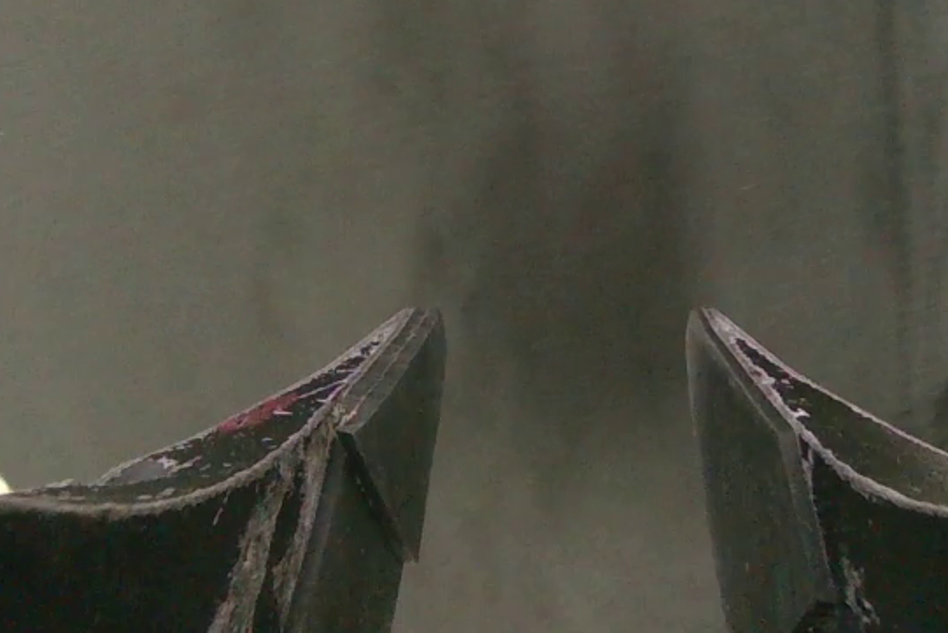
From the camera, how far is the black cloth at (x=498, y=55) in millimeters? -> 158
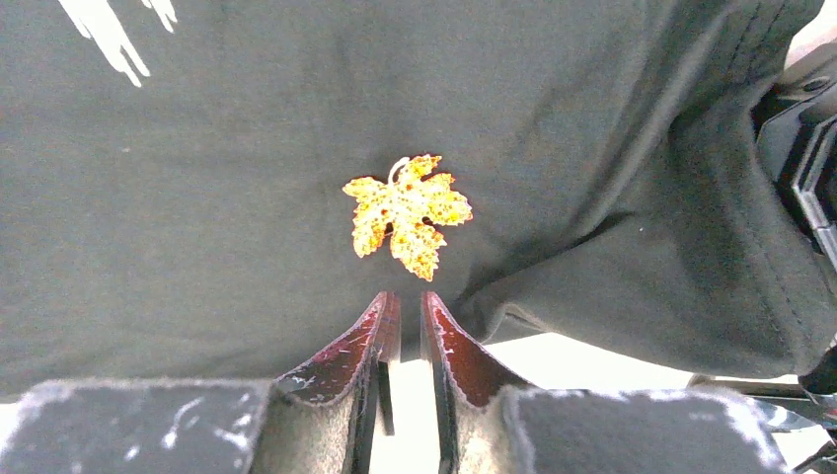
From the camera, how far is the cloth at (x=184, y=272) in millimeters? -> 173
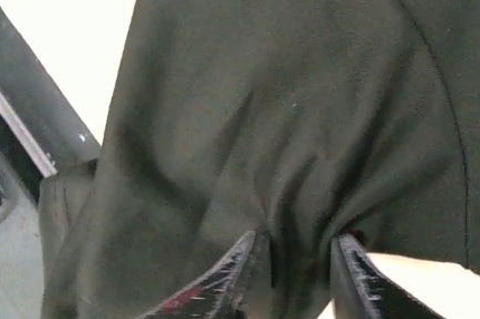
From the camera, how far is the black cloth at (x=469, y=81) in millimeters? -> 132
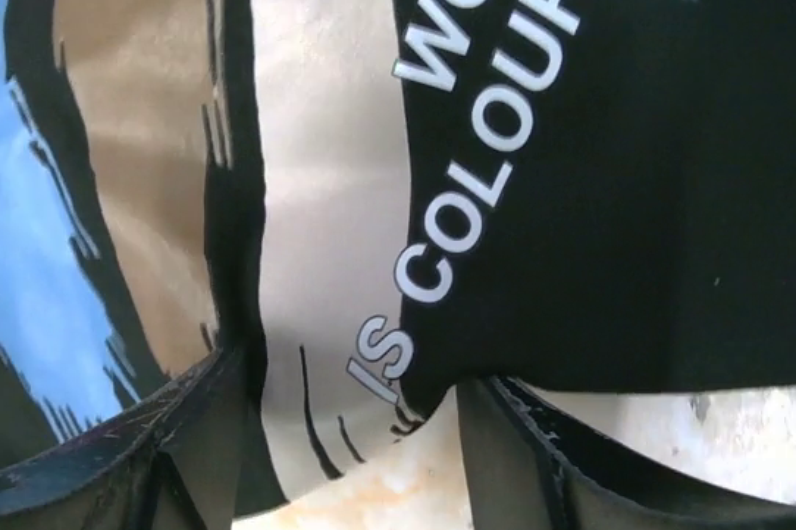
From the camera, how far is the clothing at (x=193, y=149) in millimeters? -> 135
